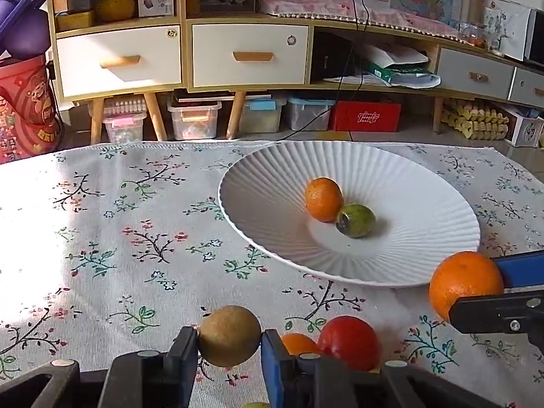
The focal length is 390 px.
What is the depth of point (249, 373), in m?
0.218
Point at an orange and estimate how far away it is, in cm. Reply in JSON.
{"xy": [466, 273], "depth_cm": 17.1}
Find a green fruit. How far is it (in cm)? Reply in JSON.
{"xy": [355, 221], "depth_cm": 30.0}
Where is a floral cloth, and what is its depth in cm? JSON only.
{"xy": [86, 256], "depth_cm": 29.2}
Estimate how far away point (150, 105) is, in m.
1.161
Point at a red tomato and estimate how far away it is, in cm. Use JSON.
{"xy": [346, 337], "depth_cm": 20.7}
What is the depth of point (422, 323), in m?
0.245
